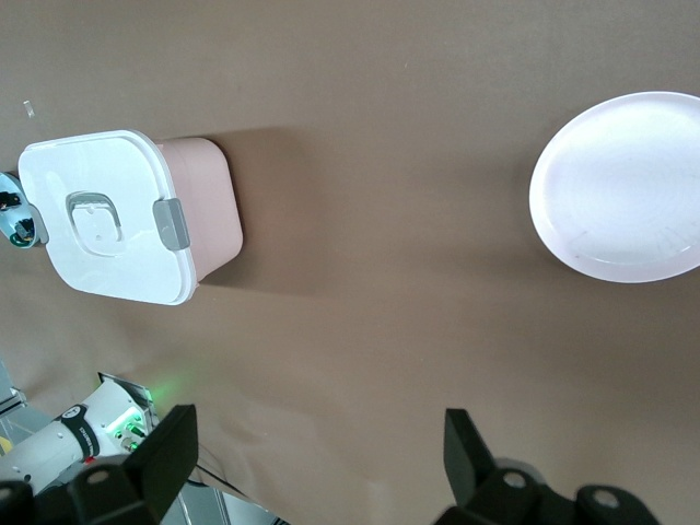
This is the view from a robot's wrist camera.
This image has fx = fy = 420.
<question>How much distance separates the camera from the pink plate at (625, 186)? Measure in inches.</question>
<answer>about 16.3 inches</answer>
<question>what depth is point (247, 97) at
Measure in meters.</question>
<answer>about 0.590 meters</answer>
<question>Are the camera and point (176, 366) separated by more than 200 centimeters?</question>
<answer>no</answer>
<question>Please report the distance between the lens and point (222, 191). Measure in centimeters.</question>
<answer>about 63.1 centimeters</answer>
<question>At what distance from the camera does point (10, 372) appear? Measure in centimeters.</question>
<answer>about 141.2 centimeters</answer>
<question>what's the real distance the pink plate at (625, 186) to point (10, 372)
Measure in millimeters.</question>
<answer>about 1792 millimeters</answer>
